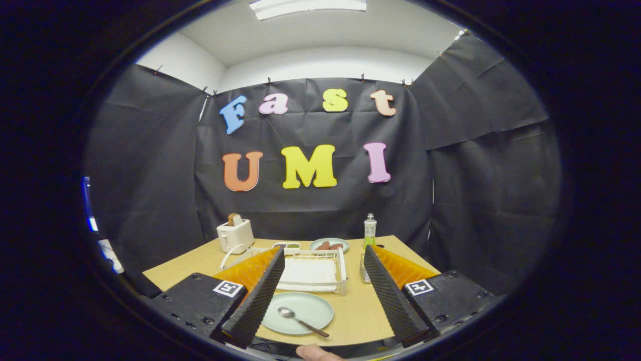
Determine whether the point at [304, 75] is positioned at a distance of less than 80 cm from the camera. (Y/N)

N

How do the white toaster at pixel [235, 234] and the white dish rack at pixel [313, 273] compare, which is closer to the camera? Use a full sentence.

Looking at the white toaster at pixel [235, 234] and the white dish rack at pixel [313, 273], what sits nearer the lens is the white dish rack.

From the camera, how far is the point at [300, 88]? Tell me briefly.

The depth of the point at [300, 88] is 106.1 cm.

